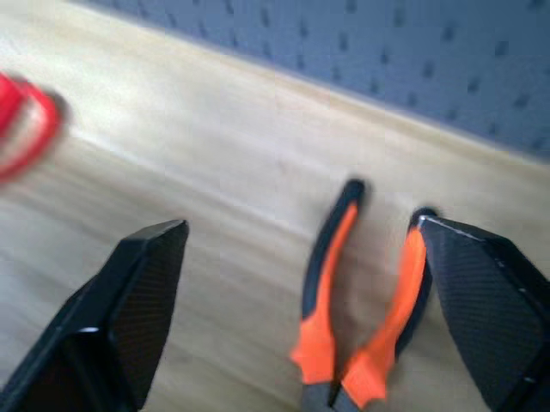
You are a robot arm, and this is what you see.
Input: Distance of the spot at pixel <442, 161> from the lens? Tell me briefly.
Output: From the lens, the spot at pixel <442, 161> is about 7.8 inches away.
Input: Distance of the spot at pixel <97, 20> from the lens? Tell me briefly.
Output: From the lens, the spot at pixel <97, 20> is about 9.9 inches away.
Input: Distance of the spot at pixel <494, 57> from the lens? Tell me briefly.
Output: From the lens, the spot at pixel <494, 57> is about 6.3 inches away.
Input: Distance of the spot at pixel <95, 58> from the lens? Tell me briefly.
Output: From the lens, the spot at pixel <95, 58> is about 9.3 inches away.
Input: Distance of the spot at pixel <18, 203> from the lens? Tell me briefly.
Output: From the lens, the spot at pixel <18, 203> is about 7.7 inches away.
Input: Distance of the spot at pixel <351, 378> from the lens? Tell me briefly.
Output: From the lens, the spot at pixel <351, 378> is about 5.6 inches away.
